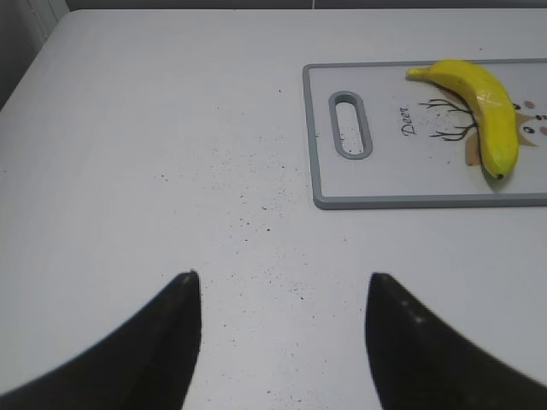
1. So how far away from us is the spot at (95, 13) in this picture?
63.3 centimetres
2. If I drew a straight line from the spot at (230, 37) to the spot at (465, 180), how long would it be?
36.8 centimetres
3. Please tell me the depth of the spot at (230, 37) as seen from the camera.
59.1 centimetres
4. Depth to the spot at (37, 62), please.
55.8 centimetres
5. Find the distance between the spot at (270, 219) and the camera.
40.0 centimetres
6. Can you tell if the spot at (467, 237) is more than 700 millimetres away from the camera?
no
